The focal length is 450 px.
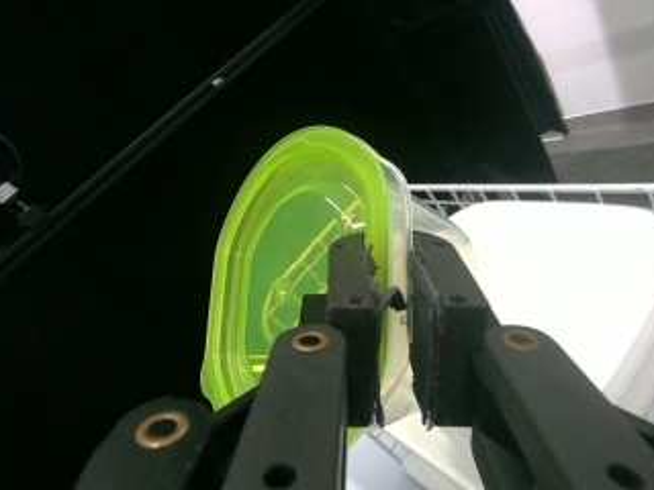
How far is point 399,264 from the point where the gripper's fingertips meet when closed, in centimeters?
1.0

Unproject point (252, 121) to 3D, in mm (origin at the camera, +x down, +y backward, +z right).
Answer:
(-336, -1217, -201)

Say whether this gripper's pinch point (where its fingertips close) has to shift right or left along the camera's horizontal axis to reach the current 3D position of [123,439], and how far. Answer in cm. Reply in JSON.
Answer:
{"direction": "left", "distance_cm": 4.0}

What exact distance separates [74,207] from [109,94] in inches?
10.69

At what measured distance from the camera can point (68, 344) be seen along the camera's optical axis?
1.080 meters

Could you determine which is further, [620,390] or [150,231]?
[150,231]

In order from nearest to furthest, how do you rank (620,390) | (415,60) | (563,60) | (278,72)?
(620,390) < (278,72) < (415,60) < (563,60)

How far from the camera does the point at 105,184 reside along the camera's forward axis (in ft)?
3.464

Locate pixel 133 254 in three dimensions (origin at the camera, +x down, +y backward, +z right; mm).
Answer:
(23, -1129, -479)

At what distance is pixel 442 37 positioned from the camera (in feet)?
4.322

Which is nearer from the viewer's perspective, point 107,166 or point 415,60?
point 107,166

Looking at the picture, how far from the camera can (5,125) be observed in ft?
3.158

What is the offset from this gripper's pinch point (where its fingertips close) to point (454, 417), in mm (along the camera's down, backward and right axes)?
(24, 34, 8)

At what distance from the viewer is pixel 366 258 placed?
0.100 metres

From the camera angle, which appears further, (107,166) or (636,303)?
(107,166)

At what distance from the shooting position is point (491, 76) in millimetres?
1310

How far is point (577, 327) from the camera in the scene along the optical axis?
0.519ft

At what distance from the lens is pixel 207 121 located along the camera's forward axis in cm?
116.1

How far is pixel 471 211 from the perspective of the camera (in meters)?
0.250

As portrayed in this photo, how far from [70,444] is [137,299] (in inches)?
15.11

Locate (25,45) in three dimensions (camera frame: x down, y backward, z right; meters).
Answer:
(-0.419, -0.958, -0.632)

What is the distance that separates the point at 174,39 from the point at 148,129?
22.8cm

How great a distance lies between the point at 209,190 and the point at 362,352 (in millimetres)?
1174

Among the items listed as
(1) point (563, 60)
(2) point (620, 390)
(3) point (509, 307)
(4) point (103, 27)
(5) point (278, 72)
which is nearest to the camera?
(2) point (620, 390)

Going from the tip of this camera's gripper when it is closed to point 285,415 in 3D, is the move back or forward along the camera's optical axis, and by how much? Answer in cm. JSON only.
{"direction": "back", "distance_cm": 5.5}

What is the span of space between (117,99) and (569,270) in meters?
1.114
